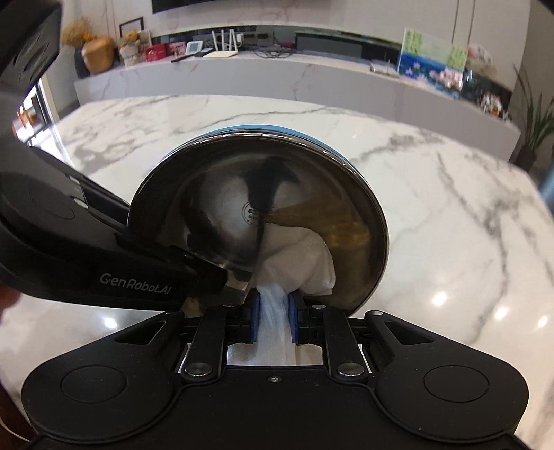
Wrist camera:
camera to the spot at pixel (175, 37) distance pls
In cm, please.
The camera is 138.9 centimeters from the spot at pixel (175, 37).
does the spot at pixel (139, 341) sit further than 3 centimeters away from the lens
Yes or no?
Yes.
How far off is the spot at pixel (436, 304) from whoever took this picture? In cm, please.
Estimated at 17.8 centimeters.
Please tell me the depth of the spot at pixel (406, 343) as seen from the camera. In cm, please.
Maybe 7.1 centimeters.
